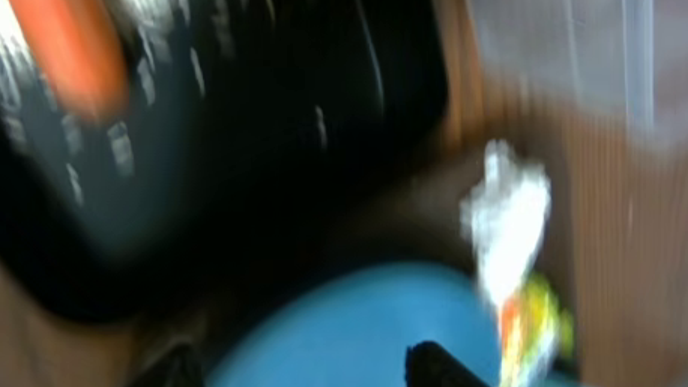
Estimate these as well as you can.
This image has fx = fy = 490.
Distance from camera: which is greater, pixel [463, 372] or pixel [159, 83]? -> Pixel [159, 83]
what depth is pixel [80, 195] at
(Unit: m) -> About 0.196m
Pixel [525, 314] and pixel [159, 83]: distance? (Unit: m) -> About 0.272m
